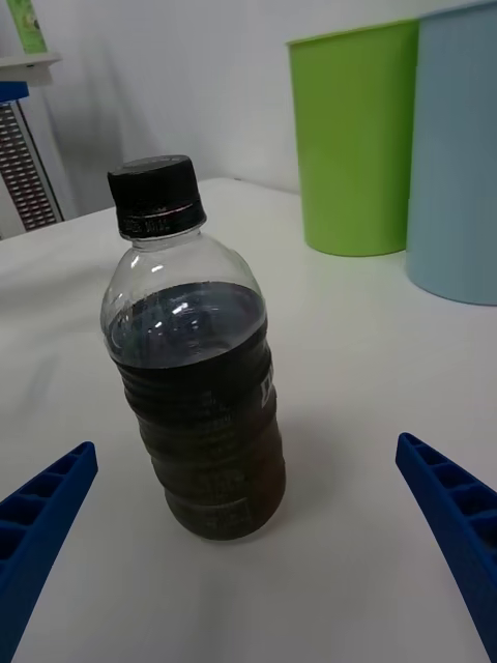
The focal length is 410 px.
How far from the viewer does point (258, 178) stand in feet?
2.656

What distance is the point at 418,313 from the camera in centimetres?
36.7

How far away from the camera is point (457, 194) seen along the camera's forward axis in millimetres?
325

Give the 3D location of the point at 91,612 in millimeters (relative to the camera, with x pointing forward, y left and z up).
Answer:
(193, 73, -134)

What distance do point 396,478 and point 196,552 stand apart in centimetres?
11.8

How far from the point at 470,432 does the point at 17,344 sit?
417 mm

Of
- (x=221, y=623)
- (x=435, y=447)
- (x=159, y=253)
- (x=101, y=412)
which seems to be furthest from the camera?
(x=101, y=412)

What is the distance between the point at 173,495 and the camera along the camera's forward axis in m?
0.199

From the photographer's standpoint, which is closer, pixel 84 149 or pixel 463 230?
pixel 463 230

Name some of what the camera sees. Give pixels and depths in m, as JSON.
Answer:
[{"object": "black cap", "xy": [156, 194], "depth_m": 0.133}]

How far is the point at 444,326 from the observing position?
345 mm

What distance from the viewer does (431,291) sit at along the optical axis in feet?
1.279

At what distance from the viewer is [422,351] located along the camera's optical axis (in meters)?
0.321

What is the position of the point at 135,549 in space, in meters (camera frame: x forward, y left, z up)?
(0.217, 0.059, -0.115)

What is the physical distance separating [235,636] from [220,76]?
864 mm

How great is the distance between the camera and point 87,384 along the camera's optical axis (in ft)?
1.138

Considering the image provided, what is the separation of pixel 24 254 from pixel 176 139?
529 mm

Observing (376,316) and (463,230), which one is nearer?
(463,230)
